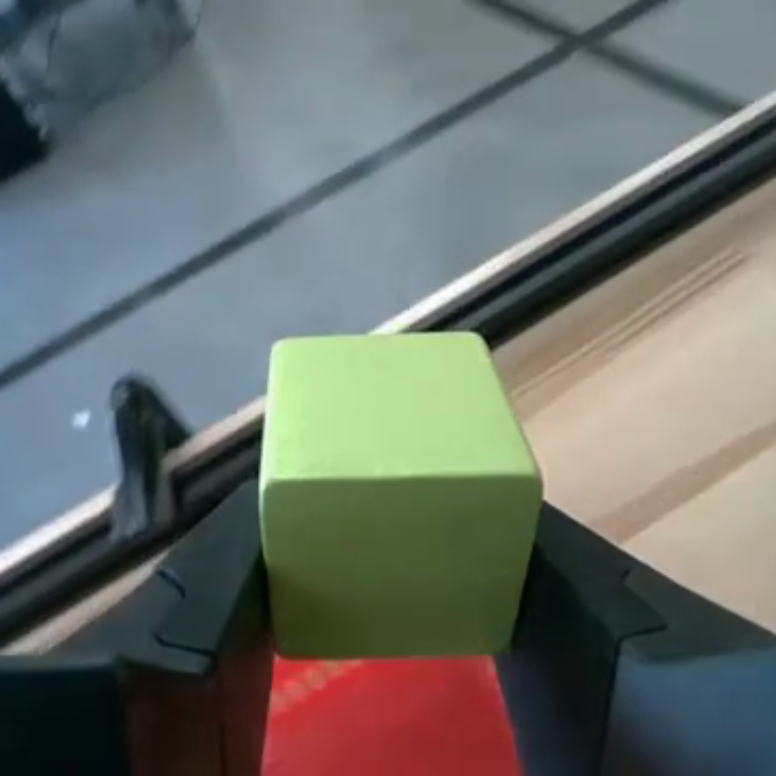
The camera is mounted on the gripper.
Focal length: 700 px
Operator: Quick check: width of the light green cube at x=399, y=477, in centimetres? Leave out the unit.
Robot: 3
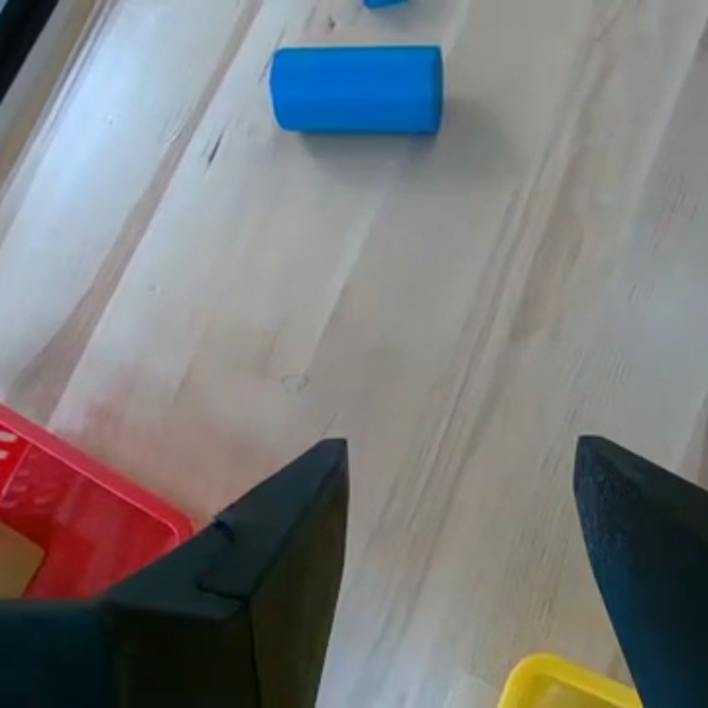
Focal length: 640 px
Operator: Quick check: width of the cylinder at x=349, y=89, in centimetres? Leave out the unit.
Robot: 3
